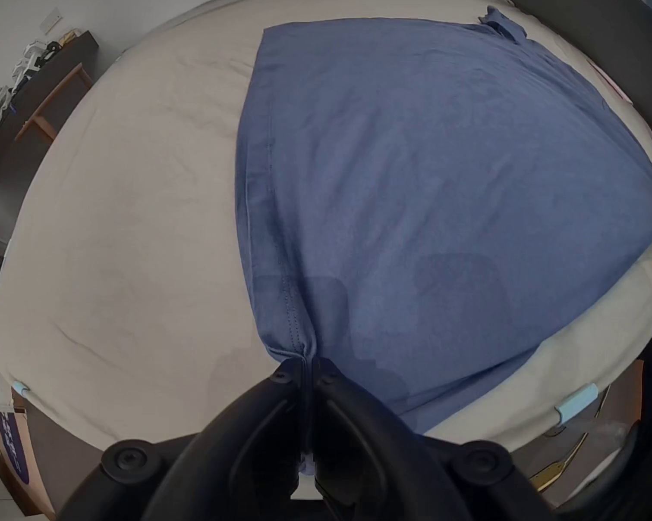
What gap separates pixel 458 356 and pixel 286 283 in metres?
0.12

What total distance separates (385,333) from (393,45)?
0.36 metres

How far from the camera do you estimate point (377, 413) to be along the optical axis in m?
0.07

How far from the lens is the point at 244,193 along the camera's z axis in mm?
175

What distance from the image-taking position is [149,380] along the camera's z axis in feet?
0.43

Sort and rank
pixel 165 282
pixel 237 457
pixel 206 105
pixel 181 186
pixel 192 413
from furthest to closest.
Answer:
pixel 206 105 > pixel 181 186 > pixel 165 282 > pixel 192 413 > pixel 237 457

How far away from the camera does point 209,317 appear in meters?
0.15

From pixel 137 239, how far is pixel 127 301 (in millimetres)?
56

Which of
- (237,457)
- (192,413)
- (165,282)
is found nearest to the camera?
(237,457)

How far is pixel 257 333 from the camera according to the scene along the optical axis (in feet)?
0.46

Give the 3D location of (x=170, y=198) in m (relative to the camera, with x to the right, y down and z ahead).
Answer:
(-0.137, -0.056, 0.184)

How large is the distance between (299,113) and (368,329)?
0.20m

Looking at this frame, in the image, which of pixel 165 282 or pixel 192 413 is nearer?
pixel 192 413

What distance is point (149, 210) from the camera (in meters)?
0.18

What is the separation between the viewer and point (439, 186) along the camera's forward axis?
0.589 ft

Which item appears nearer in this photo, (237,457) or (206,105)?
(237,457)

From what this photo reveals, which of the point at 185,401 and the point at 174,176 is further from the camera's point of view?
the point at 174,176

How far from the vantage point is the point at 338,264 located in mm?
160

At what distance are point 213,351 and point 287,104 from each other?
0.748 feet

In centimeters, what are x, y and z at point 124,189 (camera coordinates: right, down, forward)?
(-21.7, -7.7, 19.8)

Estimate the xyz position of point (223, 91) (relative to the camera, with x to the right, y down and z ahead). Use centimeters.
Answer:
(-12.3, -20.9, 23.6)

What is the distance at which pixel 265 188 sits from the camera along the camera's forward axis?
17.7 cm

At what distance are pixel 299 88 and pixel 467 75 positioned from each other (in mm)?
222
